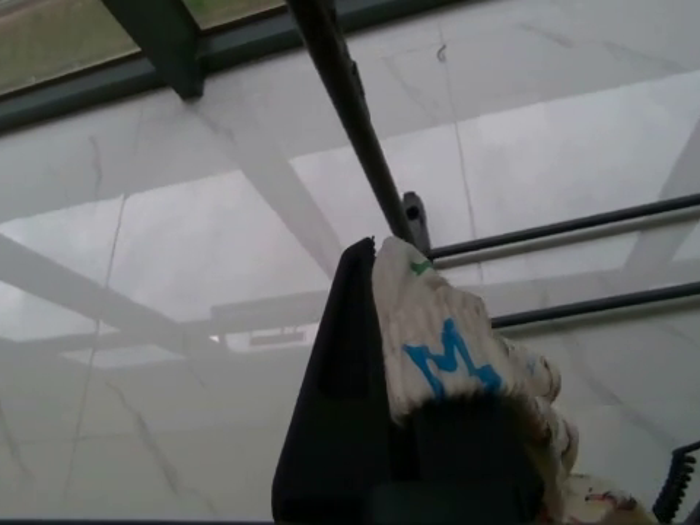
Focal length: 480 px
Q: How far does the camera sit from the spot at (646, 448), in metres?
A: ~0.665 m
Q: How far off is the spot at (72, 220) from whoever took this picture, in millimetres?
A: ~1116 mm
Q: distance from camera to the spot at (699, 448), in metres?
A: ~0.645 m
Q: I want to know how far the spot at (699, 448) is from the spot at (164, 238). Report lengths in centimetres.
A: ~100.2 cm
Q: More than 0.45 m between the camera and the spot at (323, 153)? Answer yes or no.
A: yes
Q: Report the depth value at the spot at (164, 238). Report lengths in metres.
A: ~1.024 m
